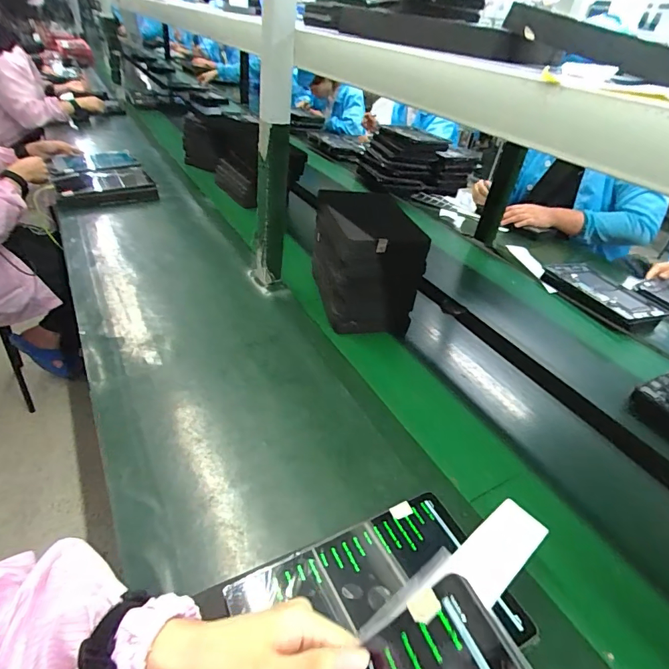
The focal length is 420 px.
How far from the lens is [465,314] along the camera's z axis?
0.941 metres

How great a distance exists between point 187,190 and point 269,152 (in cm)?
53.3

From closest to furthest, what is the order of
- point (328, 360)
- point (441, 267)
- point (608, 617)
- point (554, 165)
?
point (608, 617)
point (328, 360)
point (441, 267)
point (554, 165)

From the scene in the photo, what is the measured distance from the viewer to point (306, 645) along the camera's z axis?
253mm

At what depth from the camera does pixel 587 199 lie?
1.428 metres

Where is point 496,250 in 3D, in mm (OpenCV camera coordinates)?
(496, -257, 1283)

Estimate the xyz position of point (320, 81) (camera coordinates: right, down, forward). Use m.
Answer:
(-0.063, -1.154, 1.914)

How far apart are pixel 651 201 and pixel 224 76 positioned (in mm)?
2011

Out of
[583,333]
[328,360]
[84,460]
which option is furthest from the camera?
[84,460]

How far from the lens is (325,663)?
24.1 cm

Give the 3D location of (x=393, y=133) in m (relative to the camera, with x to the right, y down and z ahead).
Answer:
(0.199, -0.676, 1.412)

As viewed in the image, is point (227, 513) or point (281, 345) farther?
point (281, 345)

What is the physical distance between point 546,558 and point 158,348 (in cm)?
62.8

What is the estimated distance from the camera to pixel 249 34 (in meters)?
0.710

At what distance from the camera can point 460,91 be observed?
417 millimetres

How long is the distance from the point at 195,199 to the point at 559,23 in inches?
34.04

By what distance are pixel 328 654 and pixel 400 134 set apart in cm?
148.1

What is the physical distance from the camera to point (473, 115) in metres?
0.409

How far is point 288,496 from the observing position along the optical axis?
54.4 centimetres

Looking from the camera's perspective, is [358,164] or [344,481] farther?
[358,164]

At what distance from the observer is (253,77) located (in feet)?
7.211

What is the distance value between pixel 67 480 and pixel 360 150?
59.71 inches

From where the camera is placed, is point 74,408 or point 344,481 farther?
point 74,408
